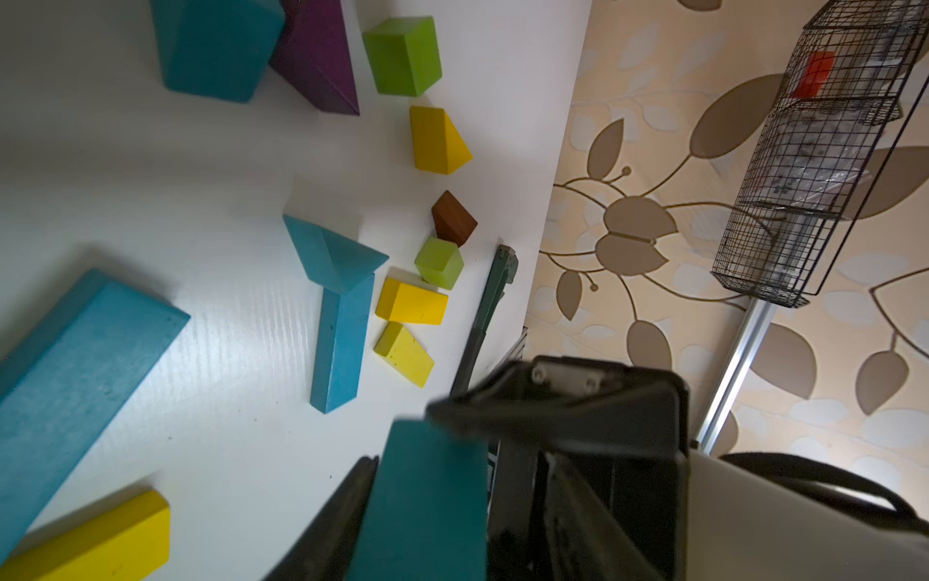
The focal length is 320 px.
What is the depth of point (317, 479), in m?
0.247
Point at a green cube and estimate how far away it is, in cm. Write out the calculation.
Position in the image: (401, 45)
Opposite edges: (369, 62), (438, 52)
Size in the image = sqrt((438 - 369)^2 + (62 - 52)^2) = 70 px
Real size: about 4.0 cm
Depth = focal length * real size / size in the image = 320 * 4.0 / 70 = 18.3 cm
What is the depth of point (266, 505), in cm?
20.9
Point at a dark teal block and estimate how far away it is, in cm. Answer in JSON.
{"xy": [85, 358], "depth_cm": 10.5}
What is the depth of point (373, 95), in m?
0.199
